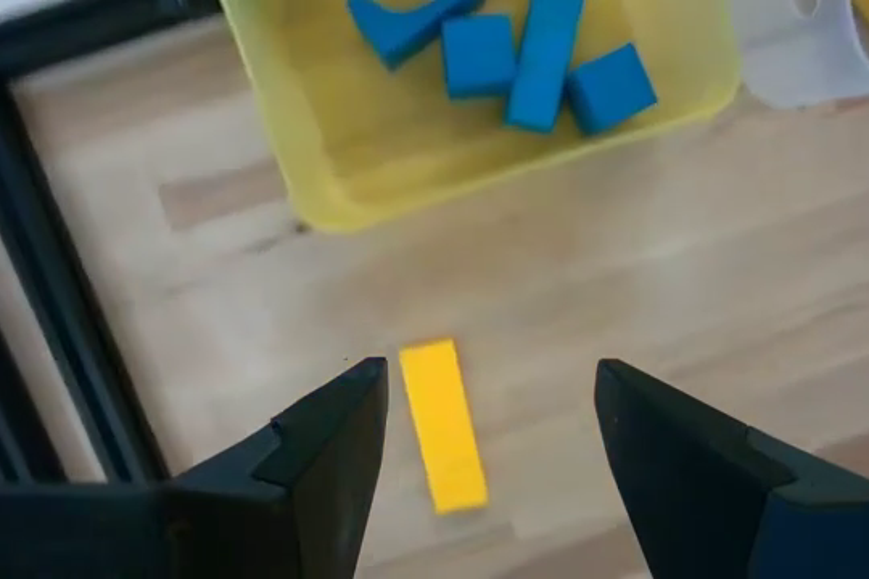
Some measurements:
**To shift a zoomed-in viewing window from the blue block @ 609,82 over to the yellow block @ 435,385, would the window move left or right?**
Left

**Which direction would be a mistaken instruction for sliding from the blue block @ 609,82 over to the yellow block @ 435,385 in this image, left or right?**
Right

